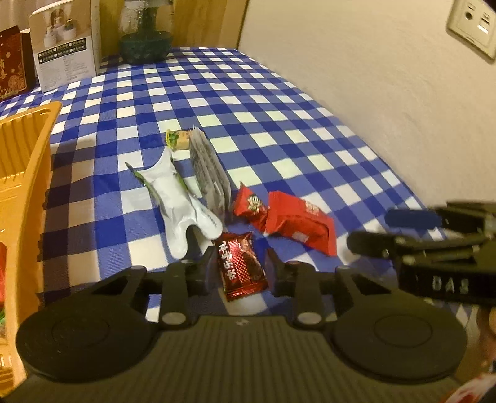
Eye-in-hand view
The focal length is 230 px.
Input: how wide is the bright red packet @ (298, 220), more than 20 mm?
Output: Yes
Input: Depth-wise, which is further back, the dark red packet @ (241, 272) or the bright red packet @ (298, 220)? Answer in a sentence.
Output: Of the dark red packet @ (241, 272) and the bright red packet @ (298, 220), the one sitting further away is the bright red packet.
